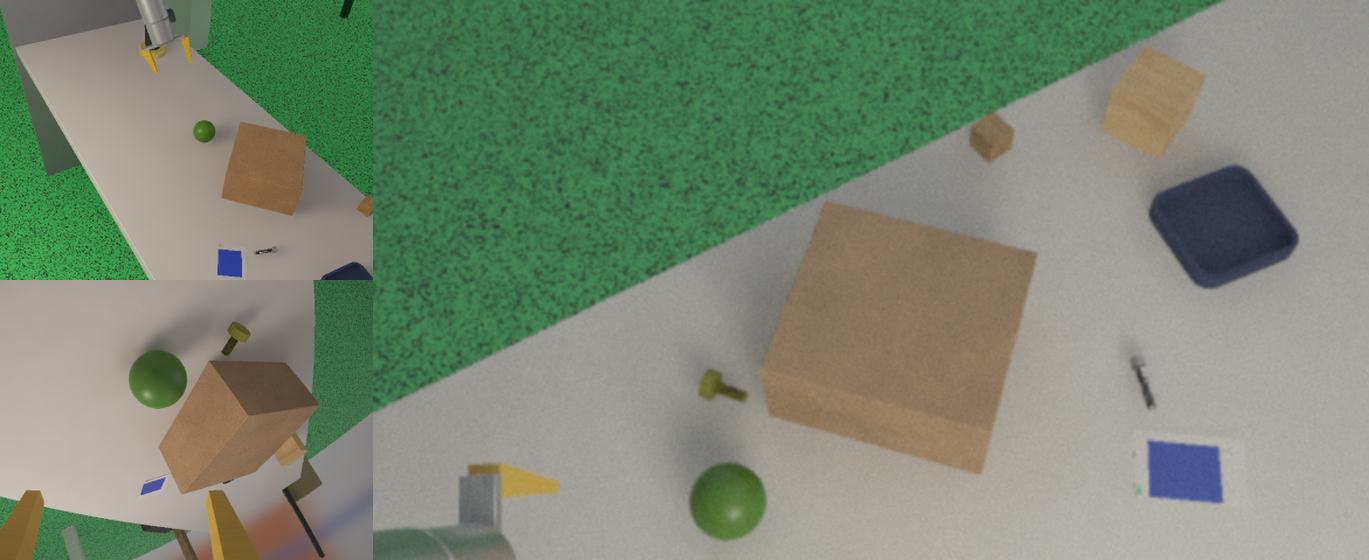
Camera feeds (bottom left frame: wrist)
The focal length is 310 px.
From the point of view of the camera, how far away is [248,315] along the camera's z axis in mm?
328

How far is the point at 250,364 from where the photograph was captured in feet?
1.301

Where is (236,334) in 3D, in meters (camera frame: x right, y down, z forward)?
(0.054, -0.089, 0.315)

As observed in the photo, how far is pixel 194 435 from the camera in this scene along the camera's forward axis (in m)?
0.396

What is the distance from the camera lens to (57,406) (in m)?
0.300

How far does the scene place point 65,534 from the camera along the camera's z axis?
2.330m

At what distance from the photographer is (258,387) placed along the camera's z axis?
366 millimetres

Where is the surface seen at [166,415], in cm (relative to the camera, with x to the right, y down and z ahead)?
(-2.6, -0.5, 41.4)

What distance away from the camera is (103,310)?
9.35 inches

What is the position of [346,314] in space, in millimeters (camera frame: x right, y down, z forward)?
(1025, -641, 1709)

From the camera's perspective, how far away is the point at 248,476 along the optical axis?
883 mm

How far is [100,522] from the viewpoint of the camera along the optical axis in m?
2.605
